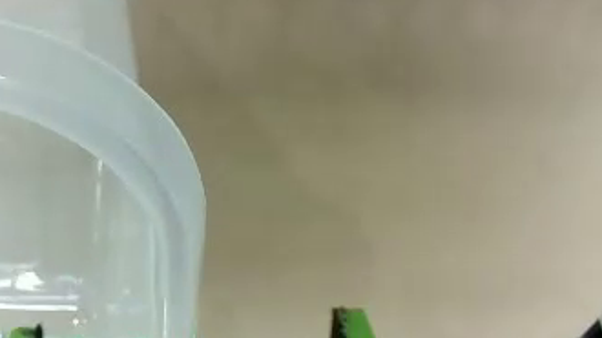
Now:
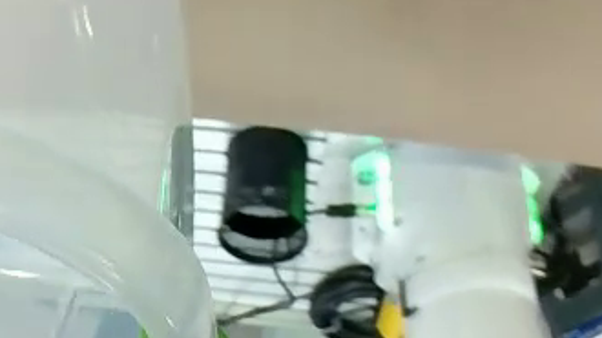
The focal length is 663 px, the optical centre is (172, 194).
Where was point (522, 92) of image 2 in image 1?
[137, 271]
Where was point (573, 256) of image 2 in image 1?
out of view
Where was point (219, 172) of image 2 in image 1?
out of view
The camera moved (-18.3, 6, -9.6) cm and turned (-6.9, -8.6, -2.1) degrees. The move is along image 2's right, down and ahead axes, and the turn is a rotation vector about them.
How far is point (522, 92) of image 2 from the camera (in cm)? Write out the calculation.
Same point in image 1: (137, 271)
Lens distortion: too large to triangulate
Depth by eye ≈ 35.1 cm
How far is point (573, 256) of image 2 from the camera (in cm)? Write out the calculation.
Same point in image 1: out of view, so can't triangulate
Depth by eye ≈ 149.9 cm
